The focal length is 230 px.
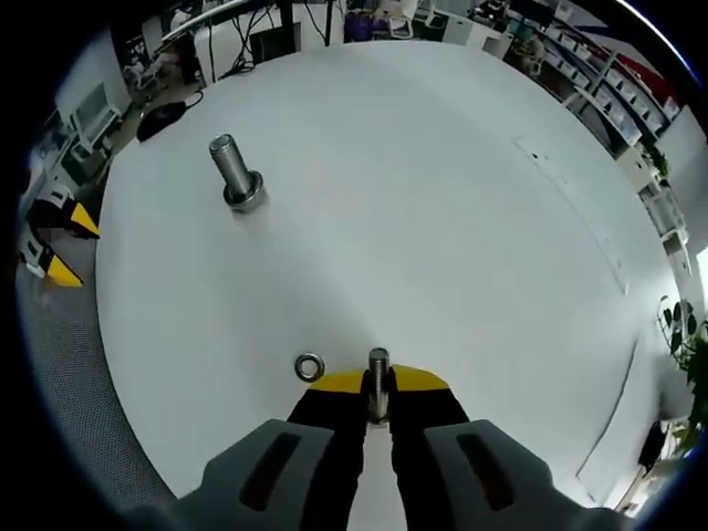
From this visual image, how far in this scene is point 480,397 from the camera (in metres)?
0.137

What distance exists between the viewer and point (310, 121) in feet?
0.739

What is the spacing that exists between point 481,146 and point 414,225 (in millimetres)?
162

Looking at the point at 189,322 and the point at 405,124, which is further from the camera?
the point at 405,124

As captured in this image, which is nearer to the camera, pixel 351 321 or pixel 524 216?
pixel 351 321

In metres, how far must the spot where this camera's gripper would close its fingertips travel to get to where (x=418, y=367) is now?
0.030

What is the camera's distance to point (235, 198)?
0.525 feet

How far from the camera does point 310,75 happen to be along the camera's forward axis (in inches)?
10.93

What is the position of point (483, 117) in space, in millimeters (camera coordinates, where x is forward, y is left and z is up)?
(269, -174, 222)

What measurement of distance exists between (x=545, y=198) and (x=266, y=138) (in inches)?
13.21

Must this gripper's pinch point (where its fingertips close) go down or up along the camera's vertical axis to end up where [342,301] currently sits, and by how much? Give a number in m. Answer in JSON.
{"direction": "up", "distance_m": 0.031}

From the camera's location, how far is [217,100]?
25.1 cm

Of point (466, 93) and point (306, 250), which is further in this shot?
point (466, 93)

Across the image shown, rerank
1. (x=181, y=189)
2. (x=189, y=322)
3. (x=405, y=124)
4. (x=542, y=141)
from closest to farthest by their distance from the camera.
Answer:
(x=189, y=322), (x=181, y=189), (x=405, y=124), (x=542, y=141)

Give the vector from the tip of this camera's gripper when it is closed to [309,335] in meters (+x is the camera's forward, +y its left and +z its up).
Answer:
(0.018, 0.050, 0.009)

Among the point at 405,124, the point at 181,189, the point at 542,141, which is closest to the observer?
the point at 181,189

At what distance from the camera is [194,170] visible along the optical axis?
0.191 metres

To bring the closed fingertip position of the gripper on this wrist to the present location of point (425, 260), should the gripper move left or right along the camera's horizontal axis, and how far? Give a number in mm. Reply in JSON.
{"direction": "right", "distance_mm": 32}

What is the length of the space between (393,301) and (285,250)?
8.6 cm

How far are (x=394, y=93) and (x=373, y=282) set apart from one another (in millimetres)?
278

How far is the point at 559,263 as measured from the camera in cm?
18.6

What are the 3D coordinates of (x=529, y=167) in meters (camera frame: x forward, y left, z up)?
(0.236, -0.214, 0.130)

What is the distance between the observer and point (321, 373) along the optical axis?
136 millimetres

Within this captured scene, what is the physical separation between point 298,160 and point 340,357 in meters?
0.176

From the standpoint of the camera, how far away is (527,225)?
198mm

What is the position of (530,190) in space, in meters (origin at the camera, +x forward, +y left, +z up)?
(0.218, -0.192, 0.088)

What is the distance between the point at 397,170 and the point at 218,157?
15.3cm
